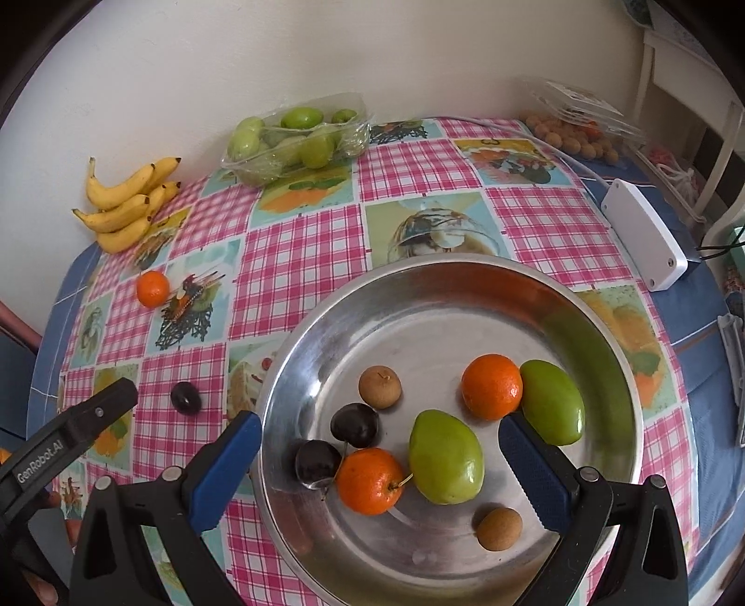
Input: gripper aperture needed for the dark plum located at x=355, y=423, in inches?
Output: Close to 1 inch.
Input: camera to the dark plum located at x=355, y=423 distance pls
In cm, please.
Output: I'd estimate 15 centimeters.
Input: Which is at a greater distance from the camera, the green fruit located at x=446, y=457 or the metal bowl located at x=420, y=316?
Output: The metal bowl, by depth.
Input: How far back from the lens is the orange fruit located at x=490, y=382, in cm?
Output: Depth: 14 centimeters.
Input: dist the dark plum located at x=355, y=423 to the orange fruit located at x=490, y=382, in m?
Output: 0.08 meters
